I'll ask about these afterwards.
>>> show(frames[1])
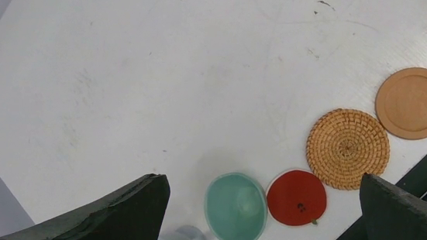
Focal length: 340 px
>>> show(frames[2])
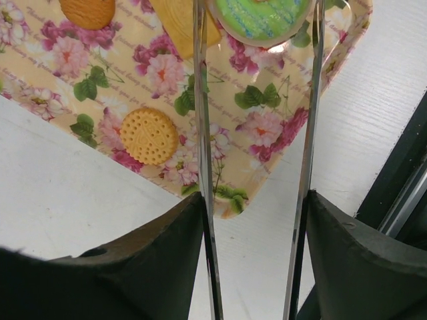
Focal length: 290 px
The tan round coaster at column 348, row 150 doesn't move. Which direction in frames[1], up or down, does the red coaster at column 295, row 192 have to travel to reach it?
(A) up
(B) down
(A)
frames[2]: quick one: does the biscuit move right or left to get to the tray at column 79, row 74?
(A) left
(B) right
(A)
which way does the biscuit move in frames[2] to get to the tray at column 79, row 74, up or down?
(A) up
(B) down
(A)
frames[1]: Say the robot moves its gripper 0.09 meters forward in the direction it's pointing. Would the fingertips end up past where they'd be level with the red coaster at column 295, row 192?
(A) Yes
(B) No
(B)
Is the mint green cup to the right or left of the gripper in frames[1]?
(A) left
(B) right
(A)
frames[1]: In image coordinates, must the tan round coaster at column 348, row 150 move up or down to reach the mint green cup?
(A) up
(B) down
(B)
